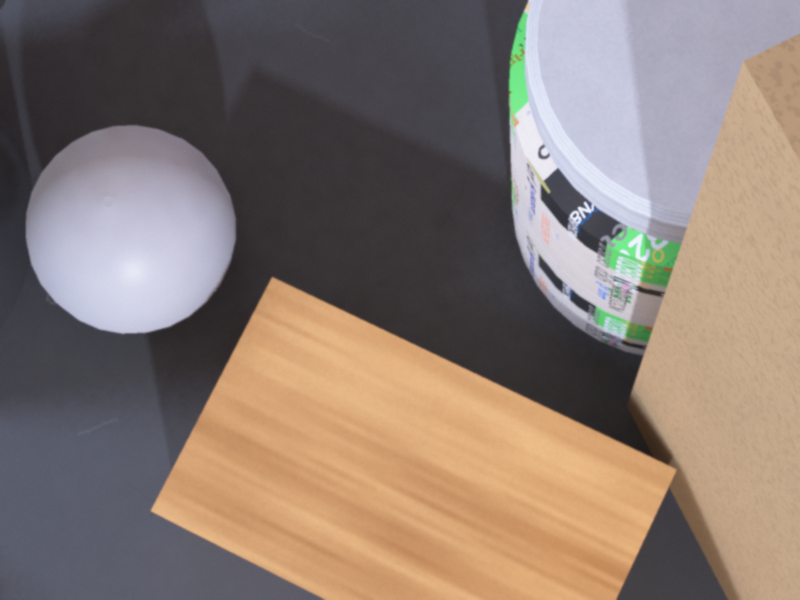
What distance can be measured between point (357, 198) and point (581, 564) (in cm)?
10.4

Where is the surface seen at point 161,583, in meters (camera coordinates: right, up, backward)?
(-0.052, -0.062, -0.399)

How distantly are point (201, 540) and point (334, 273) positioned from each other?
0.067 m

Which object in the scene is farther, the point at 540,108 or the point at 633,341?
the point at 633,341

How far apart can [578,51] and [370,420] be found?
99 millimetres

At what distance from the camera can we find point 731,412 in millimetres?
284

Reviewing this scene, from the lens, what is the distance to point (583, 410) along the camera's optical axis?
0.401 m

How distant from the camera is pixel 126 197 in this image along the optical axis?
0.372 metres

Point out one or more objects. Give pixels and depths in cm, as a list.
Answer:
- ball (130, 229): 37.1 cm

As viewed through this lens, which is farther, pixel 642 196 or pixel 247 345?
pixel 247 345

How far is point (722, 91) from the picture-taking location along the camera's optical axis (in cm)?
30.3

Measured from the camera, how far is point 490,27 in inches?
16.61

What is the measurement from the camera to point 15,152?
0.414 m

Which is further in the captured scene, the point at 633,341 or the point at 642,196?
the point at 633,341

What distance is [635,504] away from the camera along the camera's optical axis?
14.26 inches

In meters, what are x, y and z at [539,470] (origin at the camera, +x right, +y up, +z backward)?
(0.028, -0.034, -0.365)

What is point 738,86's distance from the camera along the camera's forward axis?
0.192 m

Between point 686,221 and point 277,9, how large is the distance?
15.7cm
